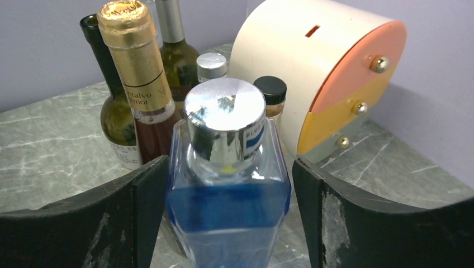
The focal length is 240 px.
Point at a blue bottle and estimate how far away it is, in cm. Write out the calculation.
Position in the image: (229, 189)
Endpoints: (170, 173), (287, 173)
Apparent size = 287 - 170 = 117 px
True size ~ 5.8 cm
Distance = focal length * true size / apparent size = 240 * 5.8 / 117 = 11.9 cm
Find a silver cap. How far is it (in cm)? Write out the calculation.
Position in the image: (224, 101)
Endpoints: (218, 78), (236, 162)
Apparent size = sqrt((236 - 218)**2 + (162 - 78)**2) = 86 px
True size ~ 3.8 cm
Distance = focal length * true size / apparent size = 240 * 3.8 / 86 = 10.6 cm
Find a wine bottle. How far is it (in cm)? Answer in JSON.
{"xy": [115, 113], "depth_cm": 24.9}
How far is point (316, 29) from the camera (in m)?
0.303
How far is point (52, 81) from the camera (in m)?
0.576
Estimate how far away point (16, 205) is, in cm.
38.9
